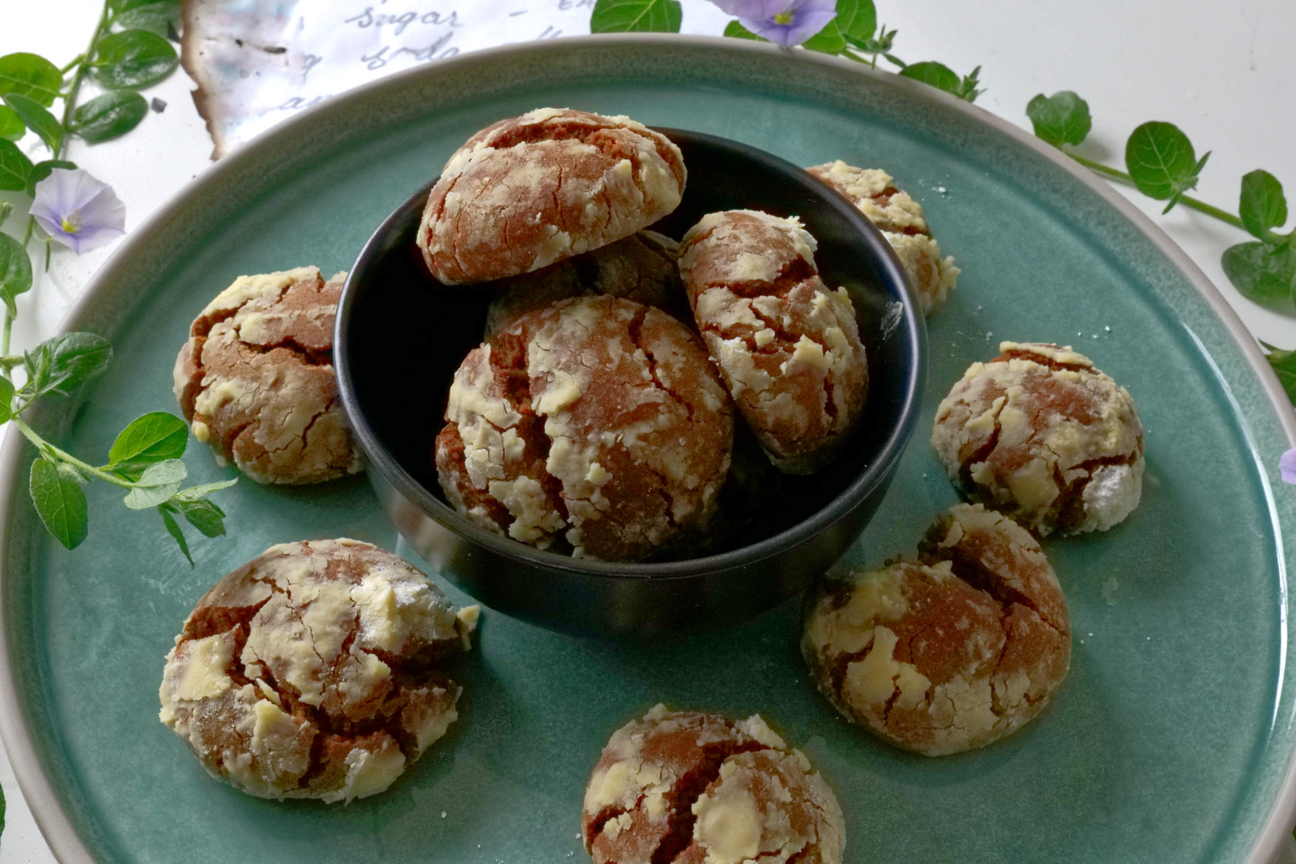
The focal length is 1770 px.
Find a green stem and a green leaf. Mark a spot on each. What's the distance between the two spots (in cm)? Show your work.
Green stem: pixel (1183, 200), depth ≈ 44.6 cm
Green leaf: pixel (59, 503), depth ≈ 34.0 cm
Gap across the image ≈ 25.9 cm
Depth gap = 44.6 − 34.0 = 10.6 cm
Total distance = √(gap across the image² + depth gap²) = √(25.9² + 10.6²) = 28.0 cm
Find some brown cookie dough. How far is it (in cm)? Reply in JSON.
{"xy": [315, 671], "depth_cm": 32.1}
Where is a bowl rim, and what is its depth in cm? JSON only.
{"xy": [660, 568], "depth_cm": 30.2}
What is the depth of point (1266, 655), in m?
0.343
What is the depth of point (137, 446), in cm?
34.5
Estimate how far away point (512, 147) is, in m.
0.322
